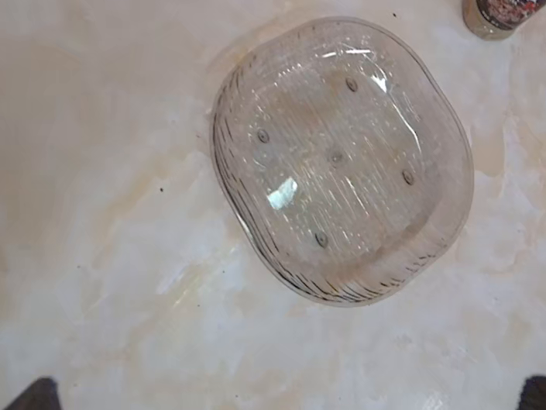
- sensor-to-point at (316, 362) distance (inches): 11.3
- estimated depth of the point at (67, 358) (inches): 10.3
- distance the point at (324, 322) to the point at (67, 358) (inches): 5.0
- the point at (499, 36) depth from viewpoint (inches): 13.2
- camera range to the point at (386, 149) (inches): 12.3
